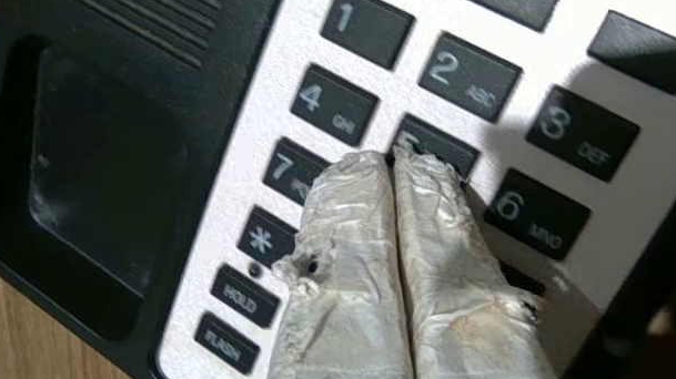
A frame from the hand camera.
> If I'm looking through this camera, how far away is the keys? Round it.
4 inches
